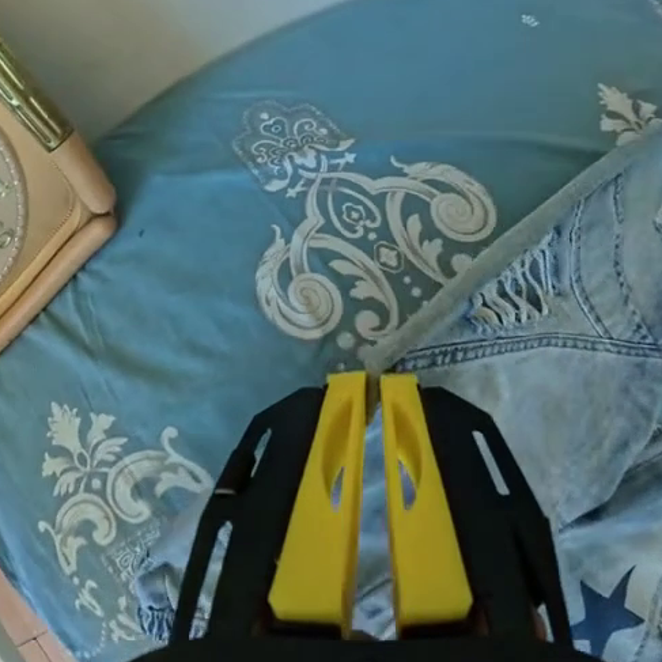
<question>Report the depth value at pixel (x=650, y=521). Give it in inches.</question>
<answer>The camera is 9.7 inches from pixel (x=650, y=521).</answer>
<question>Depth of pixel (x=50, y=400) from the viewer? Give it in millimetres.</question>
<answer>Approximately 341 millimetres.</answer>
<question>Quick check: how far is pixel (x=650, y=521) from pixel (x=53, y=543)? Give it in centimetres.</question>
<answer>That's roughly 62.0 centimetres.</answer>
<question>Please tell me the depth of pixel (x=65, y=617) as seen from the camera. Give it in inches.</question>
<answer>That's 11.6 inches.</answer>
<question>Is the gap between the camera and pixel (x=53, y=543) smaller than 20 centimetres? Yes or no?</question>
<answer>no</answer>
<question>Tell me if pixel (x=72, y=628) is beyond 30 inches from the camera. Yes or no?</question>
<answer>no</answer>
